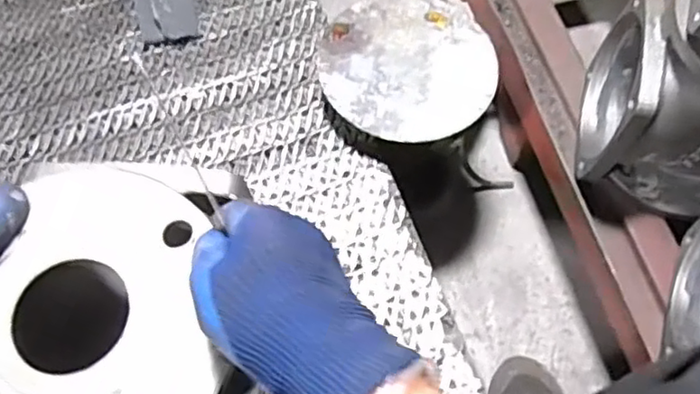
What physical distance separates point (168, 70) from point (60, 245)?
0.34 m

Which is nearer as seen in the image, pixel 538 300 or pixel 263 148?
pixel 263 148

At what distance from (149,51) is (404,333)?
15.16 inches

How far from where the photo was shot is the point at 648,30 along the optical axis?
0.58m

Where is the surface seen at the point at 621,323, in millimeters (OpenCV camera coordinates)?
(256, 120, 634)

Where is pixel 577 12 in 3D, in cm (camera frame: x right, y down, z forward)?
(33.1, -27.2, 98.1)

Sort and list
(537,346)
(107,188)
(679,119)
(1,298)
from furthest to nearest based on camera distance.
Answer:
(537,346) > (679,119) > (107,188) > (1,298)

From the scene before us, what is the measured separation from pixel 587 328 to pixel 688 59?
350mm

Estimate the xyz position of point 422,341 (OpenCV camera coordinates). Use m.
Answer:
(0.058, 0.119, 0.537)

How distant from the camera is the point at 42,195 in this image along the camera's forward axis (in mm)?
368

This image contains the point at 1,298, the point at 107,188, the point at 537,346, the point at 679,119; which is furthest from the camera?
the point at 537,346

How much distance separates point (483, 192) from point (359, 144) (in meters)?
0.26

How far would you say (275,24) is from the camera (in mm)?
681

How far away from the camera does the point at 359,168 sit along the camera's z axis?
61.2 centimetres

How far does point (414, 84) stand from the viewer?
0.60 meters

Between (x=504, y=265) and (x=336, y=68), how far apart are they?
339 millimetres

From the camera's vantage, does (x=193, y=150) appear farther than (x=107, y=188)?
Yes

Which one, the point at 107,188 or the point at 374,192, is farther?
the point at 374,192

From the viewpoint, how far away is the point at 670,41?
55.9cm

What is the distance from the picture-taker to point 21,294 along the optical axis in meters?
0.34

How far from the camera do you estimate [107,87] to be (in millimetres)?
639

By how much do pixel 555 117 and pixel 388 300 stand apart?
33.4 centimetres

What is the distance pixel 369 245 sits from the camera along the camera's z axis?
0.58 meters
